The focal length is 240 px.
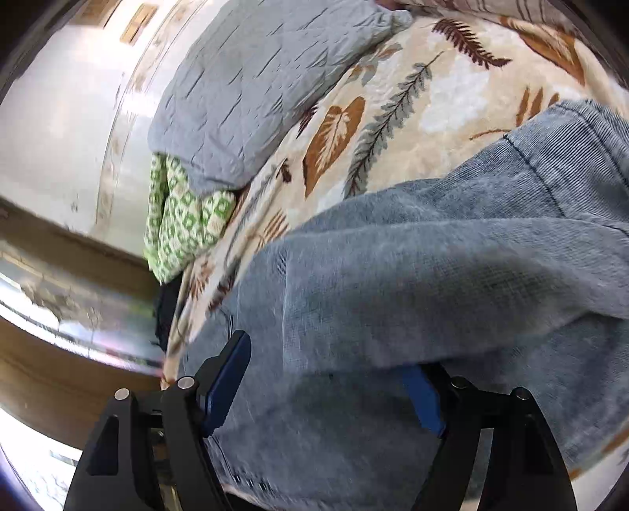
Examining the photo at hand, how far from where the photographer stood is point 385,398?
126 millimetres

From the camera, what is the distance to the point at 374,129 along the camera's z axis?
25.3cm

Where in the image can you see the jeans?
(432, 295)

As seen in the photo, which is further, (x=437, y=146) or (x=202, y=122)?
(x=202, y=122)

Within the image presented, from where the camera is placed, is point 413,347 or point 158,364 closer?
point 413,347

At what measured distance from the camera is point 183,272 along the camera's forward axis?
703 millimetres

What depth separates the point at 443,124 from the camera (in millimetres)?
176

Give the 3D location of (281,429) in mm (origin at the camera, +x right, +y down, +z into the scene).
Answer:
(-34, 145, 183)

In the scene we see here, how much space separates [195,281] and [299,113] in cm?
49.6

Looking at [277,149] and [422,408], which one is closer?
[422,408]

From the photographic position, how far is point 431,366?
8.6 cm

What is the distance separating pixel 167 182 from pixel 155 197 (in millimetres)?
61

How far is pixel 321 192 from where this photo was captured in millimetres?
289

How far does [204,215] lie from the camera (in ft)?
1.78

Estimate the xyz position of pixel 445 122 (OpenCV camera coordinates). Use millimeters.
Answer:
(119, -139, 174)

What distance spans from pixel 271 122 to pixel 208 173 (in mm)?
188

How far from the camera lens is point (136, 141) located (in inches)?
26.45

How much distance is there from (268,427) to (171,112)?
0.65m
